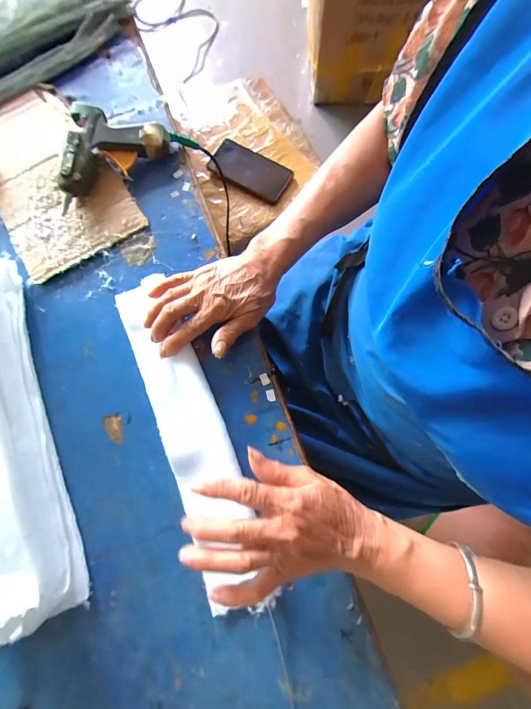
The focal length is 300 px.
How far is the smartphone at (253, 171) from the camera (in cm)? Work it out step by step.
Edges: (214, 153), (286, 189)
Real size parallel to the image plane ≈ 16.4 cm
Size in the image = √((286 - 214)² + (189 - 153)²) = 80 px
Distance from the camera = focal length · real size / size in the image = 300 · 16.4 / 80 = 61.5 cm
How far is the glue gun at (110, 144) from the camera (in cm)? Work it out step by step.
Edges: (62, 149), (170, 149)
Real size parallel to the image plane ≈ 13.0 cm
Size in the image = 170 - 62 = 108 px
Distance from the camera = focal length · real size / size in the image = 300 · 13.0 / 108 = 36.1 cm
